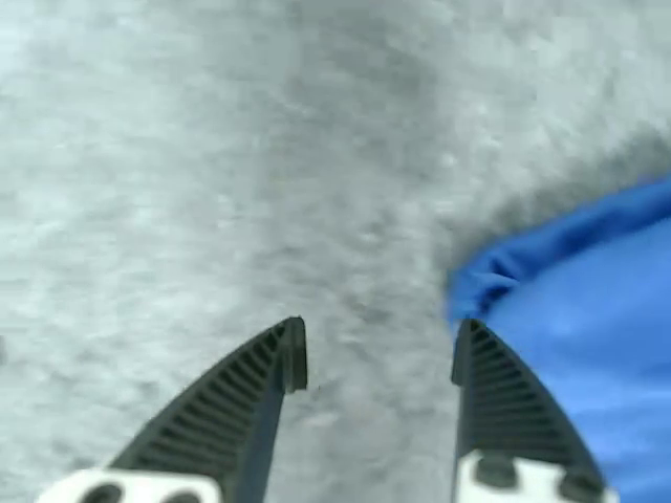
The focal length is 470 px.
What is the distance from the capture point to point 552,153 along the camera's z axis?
168 mm

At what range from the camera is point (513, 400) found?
9.3 centimetres

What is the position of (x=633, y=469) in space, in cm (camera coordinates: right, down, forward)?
(12.1, 8.8, 19.1)

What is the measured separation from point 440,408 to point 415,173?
0.307 ft

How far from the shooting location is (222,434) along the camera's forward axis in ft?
0.286

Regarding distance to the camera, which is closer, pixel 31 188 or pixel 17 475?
pixel 31 188

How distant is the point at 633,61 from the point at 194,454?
0.589 feet

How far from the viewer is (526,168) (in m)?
0.169

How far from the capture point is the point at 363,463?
0.195 meters

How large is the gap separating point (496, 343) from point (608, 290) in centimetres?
7.8

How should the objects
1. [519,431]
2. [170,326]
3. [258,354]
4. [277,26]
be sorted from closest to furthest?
1. [519,431]
2. [258,354]
3. [277,26]
4. [170,326]

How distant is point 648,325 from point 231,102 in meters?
0.165

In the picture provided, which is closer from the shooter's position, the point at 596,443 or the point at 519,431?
the point at 519,431

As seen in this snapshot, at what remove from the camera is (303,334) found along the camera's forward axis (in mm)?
122

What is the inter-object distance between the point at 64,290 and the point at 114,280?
2.0cm

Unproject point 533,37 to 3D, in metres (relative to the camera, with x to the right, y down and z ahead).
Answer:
(0.067, -0.073, 0.160)

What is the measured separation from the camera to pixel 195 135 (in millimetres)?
167

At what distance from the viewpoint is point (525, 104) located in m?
0.165

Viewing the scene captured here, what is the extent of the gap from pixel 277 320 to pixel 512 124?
0.365 ft

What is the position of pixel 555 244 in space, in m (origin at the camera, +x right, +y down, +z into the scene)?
(0.080, -0.003, 0.171)

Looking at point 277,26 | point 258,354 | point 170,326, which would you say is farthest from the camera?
point 170,326

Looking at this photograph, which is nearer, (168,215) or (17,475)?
(168,215)

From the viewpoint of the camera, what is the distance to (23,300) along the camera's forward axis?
180 mm
